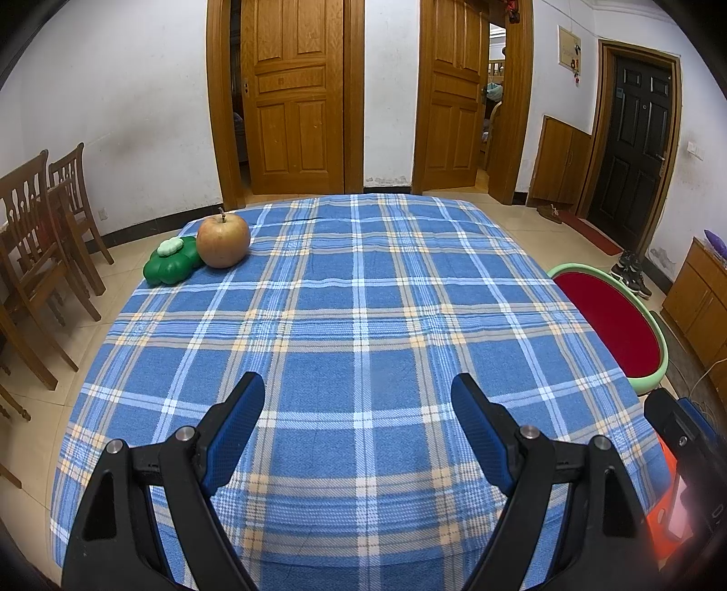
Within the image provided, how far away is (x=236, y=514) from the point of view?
0.388ft

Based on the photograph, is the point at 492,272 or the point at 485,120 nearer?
the point at 492,272

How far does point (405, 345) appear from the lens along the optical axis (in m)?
0.228

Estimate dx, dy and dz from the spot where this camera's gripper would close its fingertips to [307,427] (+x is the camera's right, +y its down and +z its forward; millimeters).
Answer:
(-35, 50, 40)

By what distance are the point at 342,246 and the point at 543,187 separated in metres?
2.581

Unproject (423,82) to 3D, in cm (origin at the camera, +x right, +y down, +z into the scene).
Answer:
(42.2, -144.5, 140.7)

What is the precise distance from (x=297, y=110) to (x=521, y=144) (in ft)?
5.890

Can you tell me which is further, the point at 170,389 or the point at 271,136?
the point at 271,136

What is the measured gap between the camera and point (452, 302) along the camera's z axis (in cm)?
27.0

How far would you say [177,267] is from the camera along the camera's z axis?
285 millimetres

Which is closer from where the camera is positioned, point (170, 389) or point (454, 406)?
point (454, 406)

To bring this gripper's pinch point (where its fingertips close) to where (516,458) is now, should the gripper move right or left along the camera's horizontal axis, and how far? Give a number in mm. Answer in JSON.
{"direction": "right", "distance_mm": 45}

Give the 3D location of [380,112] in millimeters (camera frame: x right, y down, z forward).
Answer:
(129, -1217, 1507)

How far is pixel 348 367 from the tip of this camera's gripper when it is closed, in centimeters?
8.2

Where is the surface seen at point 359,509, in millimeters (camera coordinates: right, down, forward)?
(-1, 121, 128)

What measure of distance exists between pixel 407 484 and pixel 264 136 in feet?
7.495

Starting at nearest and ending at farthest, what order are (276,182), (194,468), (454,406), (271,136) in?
1. (194,468)
2. (454,406)
3. (271,136)
4. (276,182)

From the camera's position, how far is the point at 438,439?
16.3cm

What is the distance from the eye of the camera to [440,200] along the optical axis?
1.558 feet

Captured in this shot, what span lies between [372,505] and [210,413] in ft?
0.367

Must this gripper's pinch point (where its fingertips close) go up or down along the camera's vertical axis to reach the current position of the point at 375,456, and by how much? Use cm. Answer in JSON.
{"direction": "down", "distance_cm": 6.3}

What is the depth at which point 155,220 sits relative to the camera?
5.302ft

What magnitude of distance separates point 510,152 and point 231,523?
102.81 inches

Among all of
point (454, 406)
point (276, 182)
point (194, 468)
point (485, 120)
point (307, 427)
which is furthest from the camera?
point (485, 120)

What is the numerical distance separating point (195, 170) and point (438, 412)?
1.996 metres

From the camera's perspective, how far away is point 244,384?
9.8 centimetres

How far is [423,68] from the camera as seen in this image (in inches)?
52.51
